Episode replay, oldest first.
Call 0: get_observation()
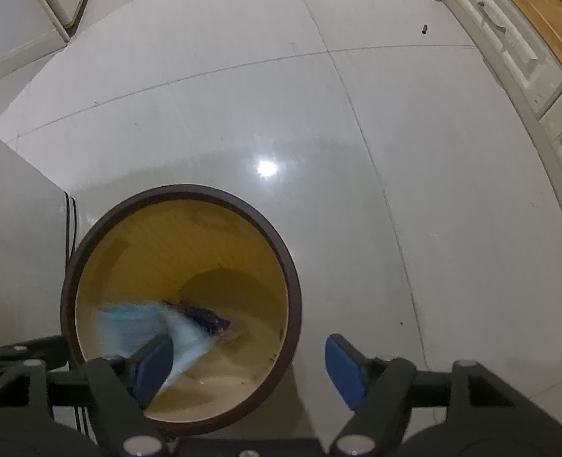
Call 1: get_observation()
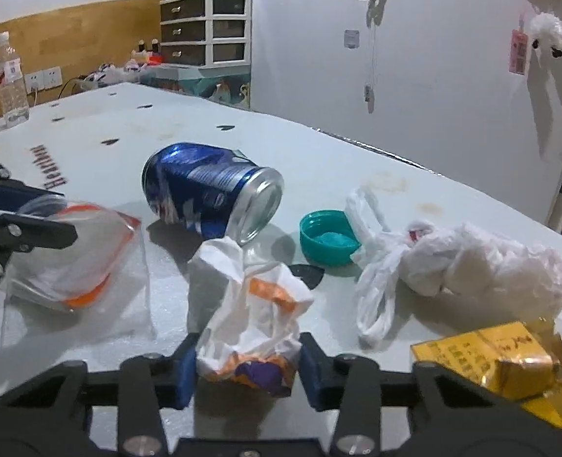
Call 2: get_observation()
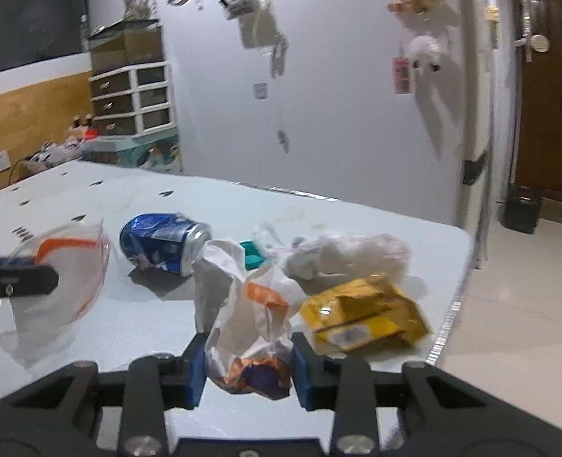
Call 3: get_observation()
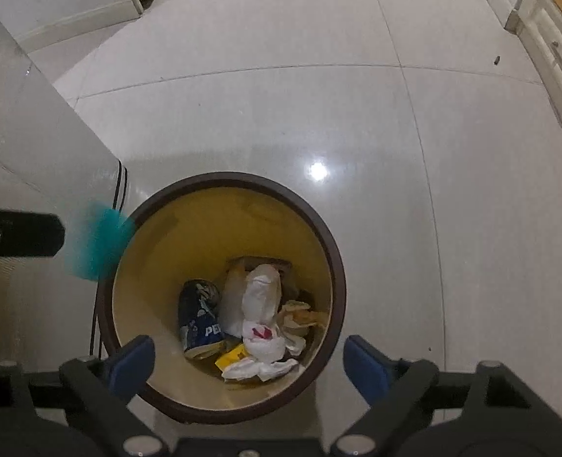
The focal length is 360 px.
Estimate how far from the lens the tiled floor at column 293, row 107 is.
I'd say 28.0 in.
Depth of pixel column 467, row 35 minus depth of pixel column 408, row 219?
Close to 6.1 in.
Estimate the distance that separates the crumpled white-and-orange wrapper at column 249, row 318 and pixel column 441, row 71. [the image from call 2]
~36.5 in
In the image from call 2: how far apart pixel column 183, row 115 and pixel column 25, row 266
About 54.9 in.
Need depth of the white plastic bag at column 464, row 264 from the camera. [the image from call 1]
I'd say 7.1 in.
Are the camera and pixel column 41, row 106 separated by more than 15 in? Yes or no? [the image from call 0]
Yes.
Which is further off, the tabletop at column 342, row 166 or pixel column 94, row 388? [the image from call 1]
It would be the tabletop at column 342, row 166.
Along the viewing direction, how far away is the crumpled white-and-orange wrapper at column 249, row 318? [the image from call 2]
Roughly 5.1 in.
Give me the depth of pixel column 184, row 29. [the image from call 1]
Roughly 46.4 in from the viewpoint.
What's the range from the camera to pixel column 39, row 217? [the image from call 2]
Maybe 24.2 in.
